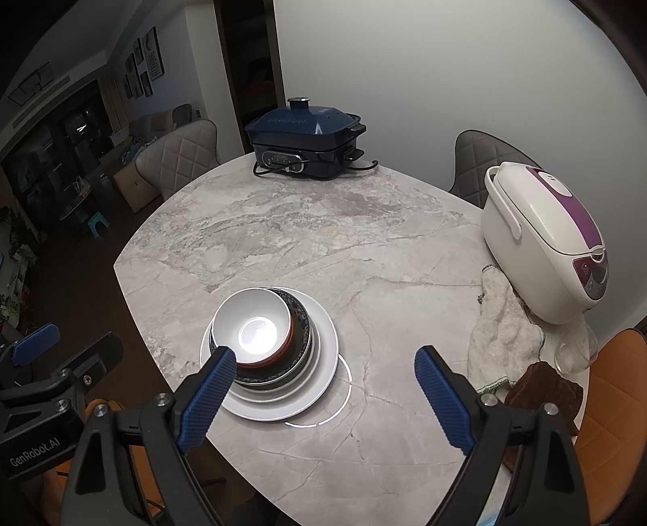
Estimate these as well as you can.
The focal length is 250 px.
<question>which one is more distant pixel (267, 284) or pixel (421, 475)
Reply in plain English.</question>
<answer>Of pixel (267, 284) and pixel (421, 475), the more remote from the camera is pixel (267, 284).</answer>
<question>which one is more distant pixel (440, 336) or pixel (350, 473)
Reply in plain English.</question>
<answer>Of pixel (440, 336) and pixel (350, 473), the more remote from the camera is pixel (440, 336).</answer>
<question>which one is more distant pixel (251, 214) or pixel (303, 325)
Reply in plain English.</question>
<answer>Of pixel (251, 214) and pixel (303, 325), the more remote from the camera is pixel (251, 214).</answer>
<question>which one is more distant pixel (319, 280) or the white bowl located at (257, 334)
Reply in plain English.</question>
<answer>Of pixel (319, 280) and the white bowl located at (257, 334), the more remote from the camera is pixel (319, 280).</answer>
<question>How far off is the white bowl located at (257, 334) from pixel (251, 214) in cm? Reply in plain English.</question>
<answer>The Euclidean distance from pixel (251, 214) to the white bowl located at (257, 334) measures 37.1 centimeters.</answer>
<question>What is the direct line distance between pixel (303, 325) and pixel (350, 473) in cm? Reply in plain English.</question>
<answer>The vector from pixel (303, 325) to pixel (350, 473) has a length of 22.1 centimeters.</answer>
<question>Measure how far pixel (421, 475) and pixel (440, 336) are from each other. [cm] Reply in plain English.</question>
<answer>Pixel (421, 475) and pixel (440, 336) are 22.6 centimeters apart.</answer>
